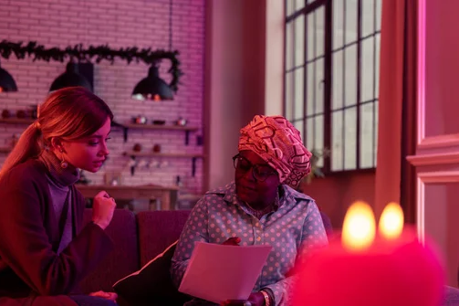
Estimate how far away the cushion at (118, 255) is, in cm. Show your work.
Edge pixels: (87, 208), (87, 294)
Real span ≈ 29.8 cm
Apparent span = 294 - 208 = 86 px
Focal length ≈ 640 px
Distance from the camera = focal length × real span / apparent span = 640 × 29.8 / 86 = 221.8 cm
